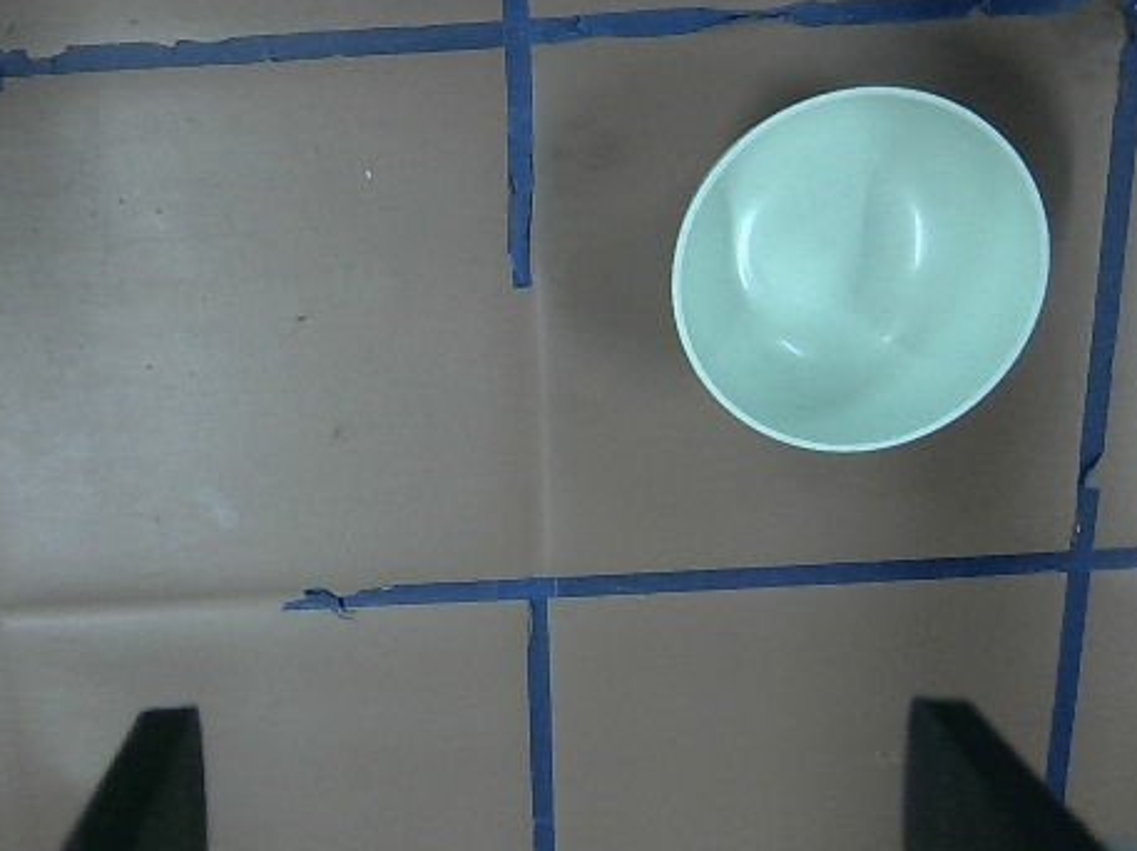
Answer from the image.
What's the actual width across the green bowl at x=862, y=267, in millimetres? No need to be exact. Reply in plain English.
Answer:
Edge to edge, the green bowl at x=862, y=267 spans 135 mm.
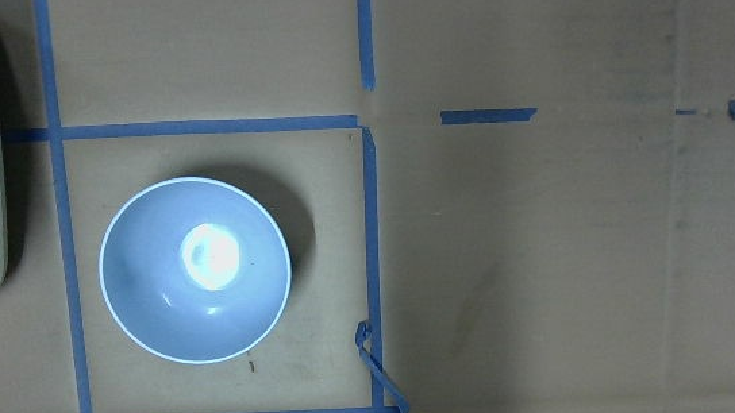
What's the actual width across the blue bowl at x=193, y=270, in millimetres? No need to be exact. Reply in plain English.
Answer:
Edge to edge, the blue bowl at x=193, y=270 spans 139 mm.
